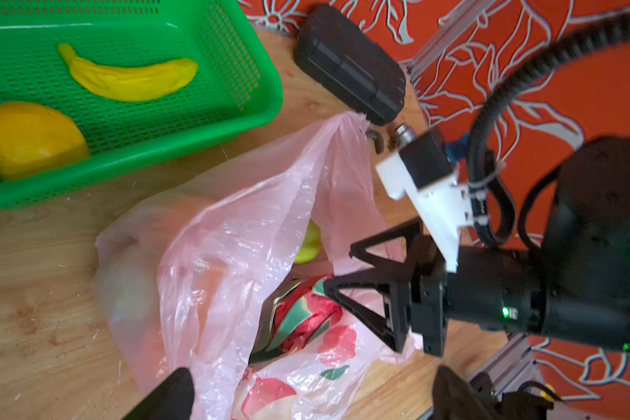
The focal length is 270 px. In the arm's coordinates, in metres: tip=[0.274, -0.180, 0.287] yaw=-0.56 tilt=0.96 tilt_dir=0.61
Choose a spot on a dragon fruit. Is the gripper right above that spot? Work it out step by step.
Dragon fruit: at (303, 313)
Going straight down, the gripper lands at: (226, 364)
Error right in the image ~ 0.101 m
Error up in the image ~ 0.044 m
Image right, in the arm's axes = (cos(yaw), sin(yaw)) = (cos(-0.56), sin(-0.56)) = (0.847, -0.531)
Image up, in the arm's axes = (-sin(yaw), cos(yaw)) = (0.531, 0.847)
Move = error right * image right + error up * image up = 0.101 * (0.847, -0.531) + 0.044 * (0.531, 0.847) = (0.109, -0.016) m
New position = tip + move = (0.274, -0.180) + (0.109, -0.016) = (0.383, -0.196) m
Length of the move = sqrt(0.109**2 + (-0.016)**2) = 0.110 m
Lined up (within 0.02 m)? 0.110 >= 0.02, so no
